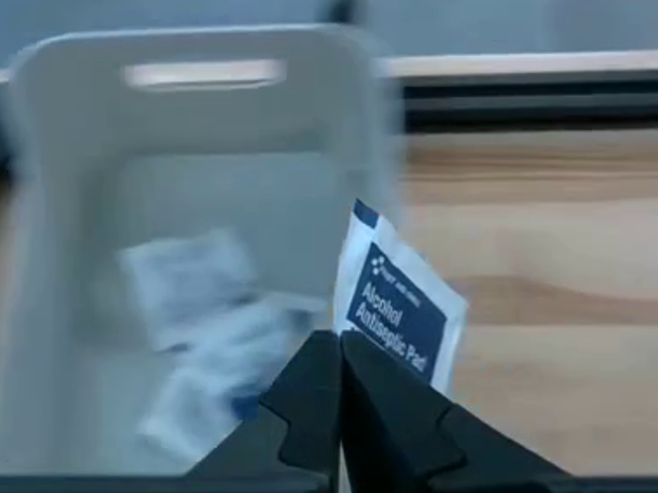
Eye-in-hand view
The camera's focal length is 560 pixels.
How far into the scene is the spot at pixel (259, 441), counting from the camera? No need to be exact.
around 0.06 m

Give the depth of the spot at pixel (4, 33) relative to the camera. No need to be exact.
around 1.26 m

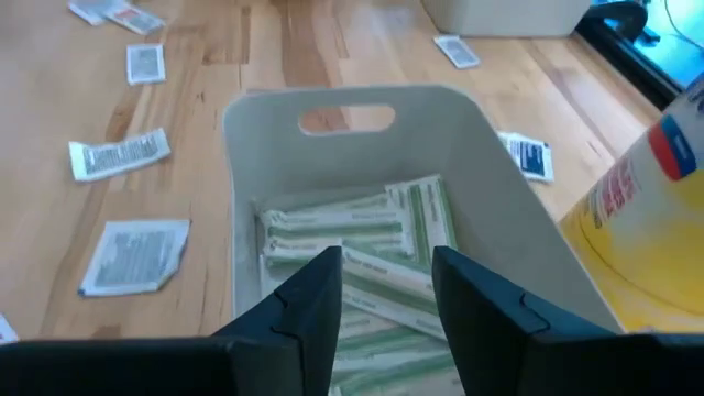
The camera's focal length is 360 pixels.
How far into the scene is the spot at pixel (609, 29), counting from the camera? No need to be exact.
around 0.43 m

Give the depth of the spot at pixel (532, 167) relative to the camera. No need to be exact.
around 0.29 m

